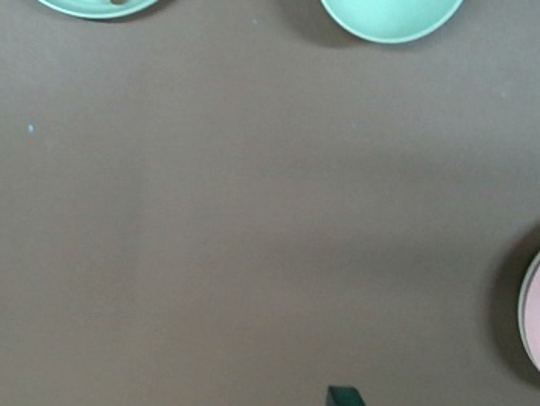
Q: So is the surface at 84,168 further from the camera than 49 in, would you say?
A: no
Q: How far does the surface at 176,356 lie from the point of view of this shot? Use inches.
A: 23.8
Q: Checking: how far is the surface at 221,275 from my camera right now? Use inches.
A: 23.4
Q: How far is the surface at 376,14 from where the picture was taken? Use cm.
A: 55.3
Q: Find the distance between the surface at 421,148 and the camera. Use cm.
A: 59.4
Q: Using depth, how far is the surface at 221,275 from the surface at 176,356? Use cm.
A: 9.9
